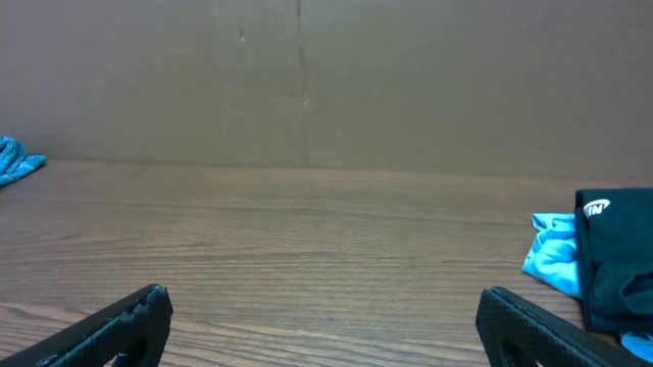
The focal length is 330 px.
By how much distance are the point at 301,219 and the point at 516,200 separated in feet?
1.109

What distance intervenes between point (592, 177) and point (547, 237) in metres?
0.289

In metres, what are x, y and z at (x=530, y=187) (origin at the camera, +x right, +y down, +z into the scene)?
(0.348, 0.008, 0.554)

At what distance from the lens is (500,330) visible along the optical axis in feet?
0.276

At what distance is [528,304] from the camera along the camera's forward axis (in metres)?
0.077

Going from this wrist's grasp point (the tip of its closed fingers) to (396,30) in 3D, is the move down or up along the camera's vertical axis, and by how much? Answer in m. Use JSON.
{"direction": "up", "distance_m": 0.276}

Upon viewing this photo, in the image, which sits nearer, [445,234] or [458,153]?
[445,234]

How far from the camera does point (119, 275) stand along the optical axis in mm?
382

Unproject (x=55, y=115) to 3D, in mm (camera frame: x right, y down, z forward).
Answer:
(-557, -138, 680)

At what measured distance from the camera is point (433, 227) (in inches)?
17.96

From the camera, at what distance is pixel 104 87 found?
0.635 m

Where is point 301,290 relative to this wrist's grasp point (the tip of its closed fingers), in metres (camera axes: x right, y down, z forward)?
(-0.023, 0.081, 0.260)

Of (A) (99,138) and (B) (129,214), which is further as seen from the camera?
(A) (99,138)

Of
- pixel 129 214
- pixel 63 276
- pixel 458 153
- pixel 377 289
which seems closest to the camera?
pixel 377 289

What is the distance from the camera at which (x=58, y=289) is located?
0.364 metres

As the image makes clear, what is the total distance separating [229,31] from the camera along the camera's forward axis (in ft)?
1.831

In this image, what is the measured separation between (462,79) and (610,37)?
0.683 feet

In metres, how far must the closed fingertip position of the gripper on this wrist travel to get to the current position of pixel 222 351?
0.244

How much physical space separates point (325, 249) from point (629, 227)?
0.310 metres

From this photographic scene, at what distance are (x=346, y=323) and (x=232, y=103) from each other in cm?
45.3

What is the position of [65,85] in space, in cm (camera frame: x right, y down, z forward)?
(-50.8, -19.2, 64.6)

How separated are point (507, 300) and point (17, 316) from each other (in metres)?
0.445

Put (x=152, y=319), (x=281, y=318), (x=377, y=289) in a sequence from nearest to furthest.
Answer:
1. (x=152, y=319)
2. (x=281, y=318)
3. (x=377, y=289)

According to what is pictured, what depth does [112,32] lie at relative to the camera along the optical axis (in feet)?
1.920

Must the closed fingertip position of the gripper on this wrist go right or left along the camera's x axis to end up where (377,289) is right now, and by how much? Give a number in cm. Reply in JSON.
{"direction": "right", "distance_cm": 5.7}

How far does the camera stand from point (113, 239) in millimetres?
449

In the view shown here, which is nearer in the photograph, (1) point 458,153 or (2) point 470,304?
(2) point 470,304
